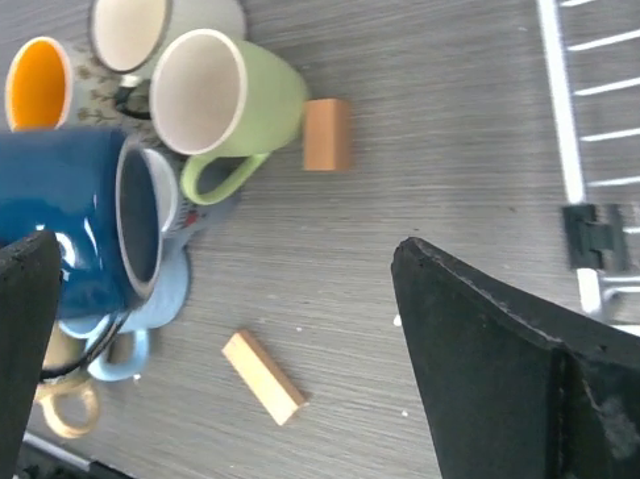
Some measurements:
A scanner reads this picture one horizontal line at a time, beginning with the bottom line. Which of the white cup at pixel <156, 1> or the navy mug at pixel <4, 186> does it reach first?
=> the navy mug
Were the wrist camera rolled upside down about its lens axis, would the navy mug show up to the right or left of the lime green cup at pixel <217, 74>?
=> right
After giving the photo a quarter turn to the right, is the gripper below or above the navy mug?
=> below
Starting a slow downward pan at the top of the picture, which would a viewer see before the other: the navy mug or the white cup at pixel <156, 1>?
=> the white cup
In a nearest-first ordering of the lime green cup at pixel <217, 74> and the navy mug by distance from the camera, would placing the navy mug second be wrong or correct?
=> wrong
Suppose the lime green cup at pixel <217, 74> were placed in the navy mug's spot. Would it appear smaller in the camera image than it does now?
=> no
